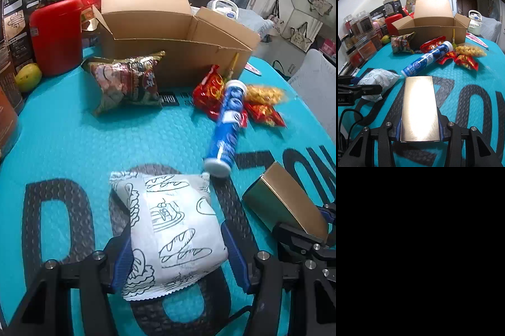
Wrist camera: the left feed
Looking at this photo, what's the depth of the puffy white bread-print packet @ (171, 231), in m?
0.093

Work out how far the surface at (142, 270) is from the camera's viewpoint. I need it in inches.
3.2

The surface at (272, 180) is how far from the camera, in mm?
132

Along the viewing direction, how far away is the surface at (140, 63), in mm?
164

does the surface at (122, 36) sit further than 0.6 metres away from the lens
no

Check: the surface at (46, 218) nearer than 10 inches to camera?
yes

